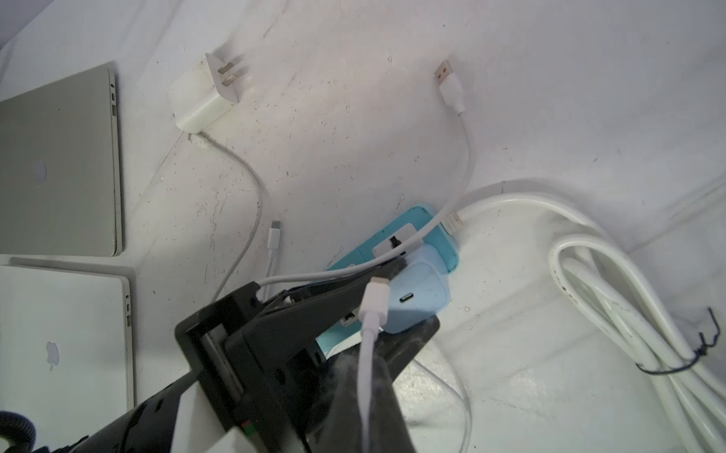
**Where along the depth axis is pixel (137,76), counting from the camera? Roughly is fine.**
32 cm

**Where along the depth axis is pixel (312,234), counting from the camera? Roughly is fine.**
25 cm

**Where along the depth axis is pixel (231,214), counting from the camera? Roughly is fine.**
28 cm

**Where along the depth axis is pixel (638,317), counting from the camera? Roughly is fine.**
16 cm

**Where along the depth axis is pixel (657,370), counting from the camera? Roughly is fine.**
16 cm

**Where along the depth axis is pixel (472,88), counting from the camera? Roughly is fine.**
20 cm

